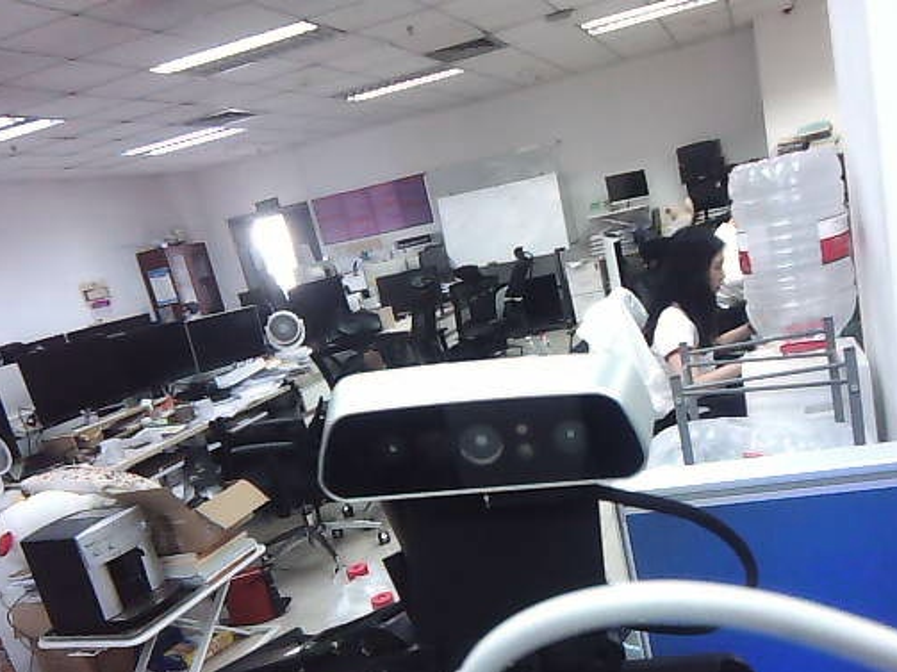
Measured across, the dark monitor at pixel [227, 337] comes to 0.25 m.
The depth of the dark monitor at pixel [227, 337] is 4.18 m.
The longest side of the dark monitor at pixel [227, 337] is approximately 0.38 m.
